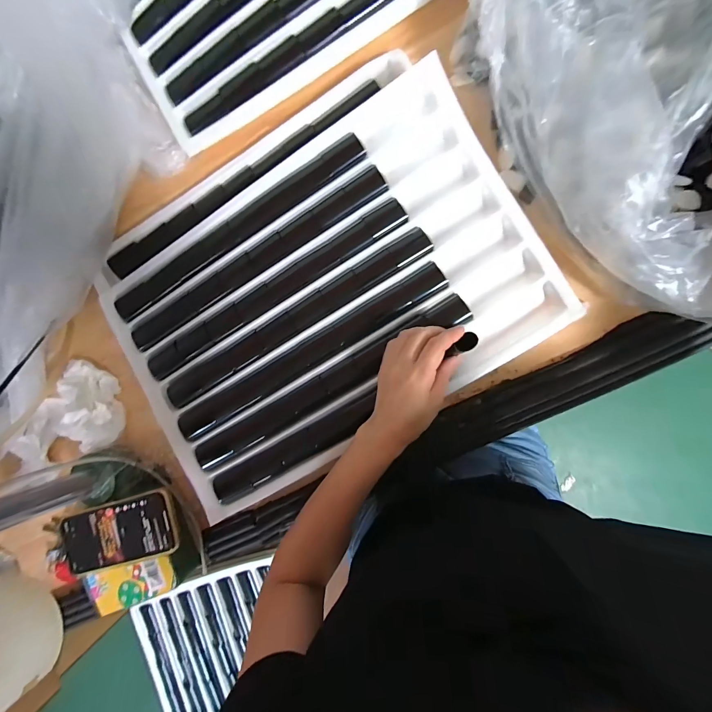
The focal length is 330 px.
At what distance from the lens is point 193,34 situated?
42.1 cm

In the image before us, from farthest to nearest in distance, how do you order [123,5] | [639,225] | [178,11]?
[178,11] → [123,5] → [639,225]

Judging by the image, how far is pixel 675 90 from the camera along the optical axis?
0.989ft

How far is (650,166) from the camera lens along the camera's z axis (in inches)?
11.75

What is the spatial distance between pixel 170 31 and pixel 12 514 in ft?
1.977

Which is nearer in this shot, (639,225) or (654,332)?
(639,225)

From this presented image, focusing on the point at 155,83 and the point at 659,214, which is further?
the point at 155,83

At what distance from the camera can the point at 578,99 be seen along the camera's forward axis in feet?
1.062

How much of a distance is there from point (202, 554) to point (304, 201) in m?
0.472

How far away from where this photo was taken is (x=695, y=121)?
0.975ft

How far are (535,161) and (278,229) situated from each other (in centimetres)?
29.3

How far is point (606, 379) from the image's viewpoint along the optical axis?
378 millimetres

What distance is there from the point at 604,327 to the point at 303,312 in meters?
0.362

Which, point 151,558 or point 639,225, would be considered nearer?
point 639,225

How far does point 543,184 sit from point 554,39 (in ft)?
0.426

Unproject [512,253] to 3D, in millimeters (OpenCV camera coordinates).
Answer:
(182, -120, 383)

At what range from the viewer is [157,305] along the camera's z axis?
1.420 ft

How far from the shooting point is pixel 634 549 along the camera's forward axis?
0.869 ft

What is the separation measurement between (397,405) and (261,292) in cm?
21.9

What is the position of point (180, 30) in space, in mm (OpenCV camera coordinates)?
(-226, -420, 424)

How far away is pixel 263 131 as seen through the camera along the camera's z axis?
44.9 centimetres

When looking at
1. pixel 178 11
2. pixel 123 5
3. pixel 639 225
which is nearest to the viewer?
pixel 639 225

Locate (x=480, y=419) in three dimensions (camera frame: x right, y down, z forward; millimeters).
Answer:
(147, 75, 391)
